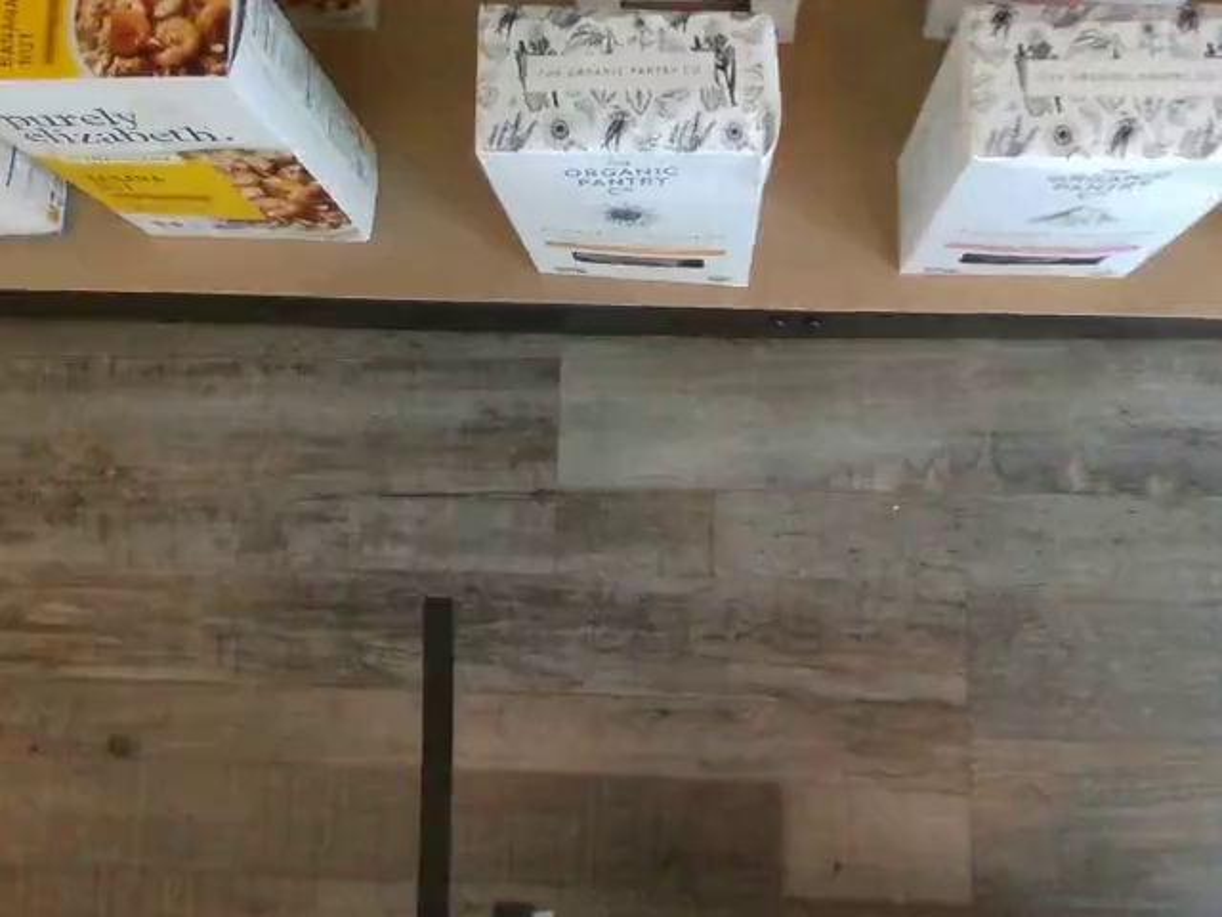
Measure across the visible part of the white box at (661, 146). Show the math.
True size ≈ 12.1 cm
Edge pixels: (477, 140), (773, 151)
Apparent size = sqrt((773 - 477)^2 + (151 - 140)^2) = 296 px
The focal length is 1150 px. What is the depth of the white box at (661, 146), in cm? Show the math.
Depth = focal length * true size / apparent size = 1150 * 12.1 / 296 = 47.0 cm
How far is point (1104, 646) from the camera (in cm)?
67.7
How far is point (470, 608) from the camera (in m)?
0.708
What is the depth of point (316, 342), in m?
0.736
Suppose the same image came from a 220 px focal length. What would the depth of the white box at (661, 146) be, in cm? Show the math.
Depth = focal length * true size / apparent size = 220 * 12.1 / 296 = 9.0 cm
